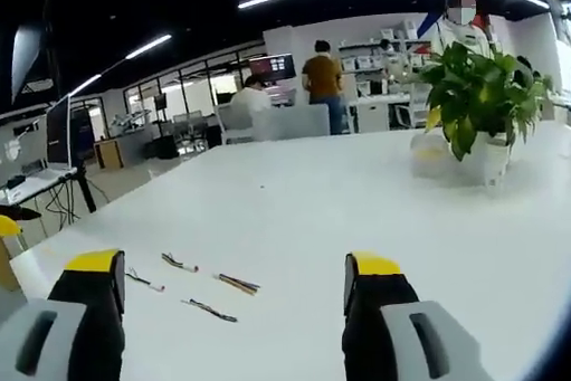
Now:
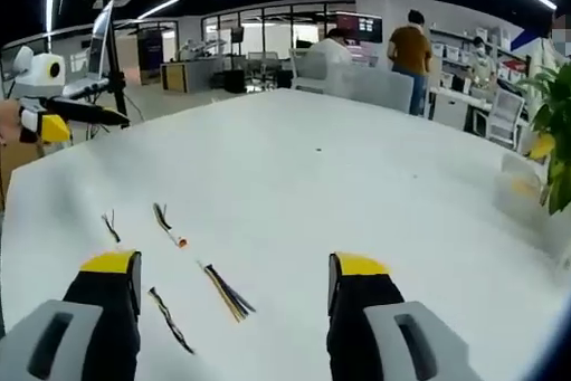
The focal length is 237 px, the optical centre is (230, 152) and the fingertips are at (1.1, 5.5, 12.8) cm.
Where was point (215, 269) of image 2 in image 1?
[225, 275]
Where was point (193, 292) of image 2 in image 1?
[216, 297]
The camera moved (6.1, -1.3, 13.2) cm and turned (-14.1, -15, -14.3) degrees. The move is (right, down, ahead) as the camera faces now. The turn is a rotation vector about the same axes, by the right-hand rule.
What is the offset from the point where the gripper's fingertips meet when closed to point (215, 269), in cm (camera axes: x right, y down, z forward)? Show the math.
In image 1: (225, 275)
Lens distortion: too large to triangulate
Estimated depth ≈ 21.7 cm
Right of the camera ≈ -1.4 cm
Down from the camera ≈ 11.8 cm
From the fingertips = (right, down, depth) − fingertips = (-1.4, 11.8, 21.7) − (1.1, 5.5, 12.8) = (-2.5, 6.3, 8.9) cm
Between the fingers? no
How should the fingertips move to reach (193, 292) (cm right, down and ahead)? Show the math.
In image 1: (216, 297)
Lens distortion: significant, but it mostly cancels in the depth
With the camera's turn undone = (216, 297) rotated by (14.1, 15, 14.3) degrees = (251, 227)
Disparity in y = 227 − 292 = -65 px
Pixels from centre = 227 − 152 = 75 px
Depth = (focal length × move down − pixels from centre × move ahead) / disparity = (237 × (-1.3) − 75 × 13.2) / (-65) = (-308.1 − 990) / (-65) = -1298.1 / (-65) = 20.0 cm
Right of the camera ≈ -3.5 cm
Down from the camera ≈ 13.7 cm
From the fingertips = (right, down, depth) − fingertips = (-3.5, 13.7, 20.0) − (1.1, 5.5, 12.8) = (-4.6, 8.2, 7.2) cm
Between the fingers? no
